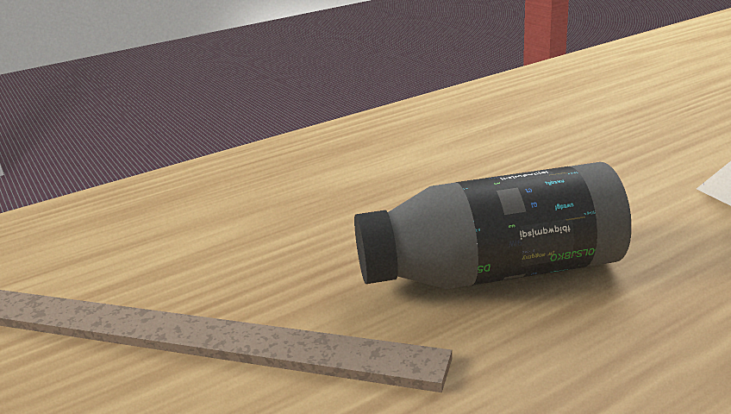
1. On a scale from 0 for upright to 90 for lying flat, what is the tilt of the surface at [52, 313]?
90°
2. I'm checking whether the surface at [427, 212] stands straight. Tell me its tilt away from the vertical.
55°
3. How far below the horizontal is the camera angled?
27°
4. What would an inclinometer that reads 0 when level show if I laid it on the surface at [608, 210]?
59°
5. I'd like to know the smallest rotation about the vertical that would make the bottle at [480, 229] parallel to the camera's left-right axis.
10°
